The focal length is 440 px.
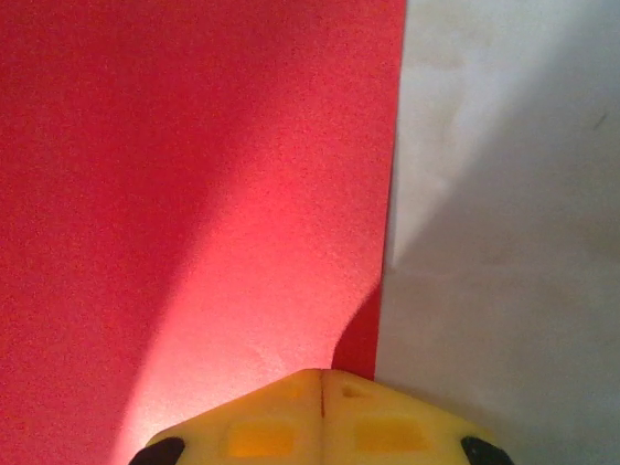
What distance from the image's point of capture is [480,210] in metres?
0.062

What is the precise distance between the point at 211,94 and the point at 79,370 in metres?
0.081

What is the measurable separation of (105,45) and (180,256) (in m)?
0.046

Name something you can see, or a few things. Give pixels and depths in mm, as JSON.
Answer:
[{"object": "sheet", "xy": [163, 157], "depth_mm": 91}]

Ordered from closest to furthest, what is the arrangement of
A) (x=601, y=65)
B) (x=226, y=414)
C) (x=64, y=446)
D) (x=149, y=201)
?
(x=601, y=65) → (x=226, y=414) → (x=149, y=201) → (x=64, y=446)

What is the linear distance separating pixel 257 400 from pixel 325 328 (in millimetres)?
18

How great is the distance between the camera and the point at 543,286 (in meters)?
0.060

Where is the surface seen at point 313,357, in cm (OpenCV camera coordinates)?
(0.1, 2.5, 8.7)

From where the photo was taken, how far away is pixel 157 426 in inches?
4.23

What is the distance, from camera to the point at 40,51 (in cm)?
9.6

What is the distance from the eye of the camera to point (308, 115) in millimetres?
73

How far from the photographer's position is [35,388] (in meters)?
0.119

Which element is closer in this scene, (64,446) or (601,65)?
(601,65)

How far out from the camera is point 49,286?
11.1 cm

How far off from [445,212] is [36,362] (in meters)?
0.113

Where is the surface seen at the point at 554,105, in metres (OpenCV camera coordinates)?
(0.030, -0.016, 0.052)

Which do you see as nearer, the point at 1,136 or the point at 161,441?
the point at 161,441

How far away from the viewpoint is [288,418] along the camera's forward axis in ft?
0.232
